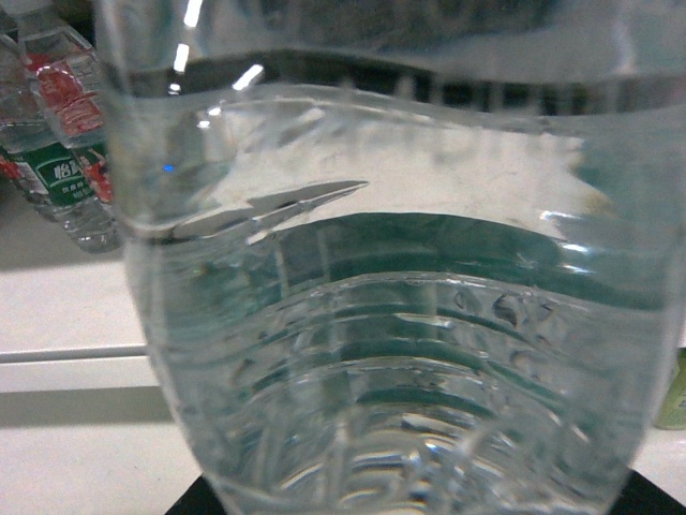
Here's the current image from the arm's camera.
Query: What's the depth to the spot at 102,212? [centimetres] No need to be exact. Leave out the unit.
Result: 41
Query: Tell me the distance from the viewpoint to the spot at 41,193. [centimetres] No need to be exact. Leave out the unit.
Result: 38
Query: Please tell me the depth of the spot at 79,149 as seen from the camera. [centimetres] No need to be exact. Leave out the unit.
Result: 34
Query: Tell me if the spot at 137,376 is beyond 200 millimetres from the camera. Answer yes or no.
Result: Yes
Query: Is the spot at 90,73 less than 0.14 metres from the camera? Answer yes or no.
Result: No
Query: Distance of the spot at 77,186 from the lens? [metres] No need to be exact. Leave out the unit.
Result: 0.38
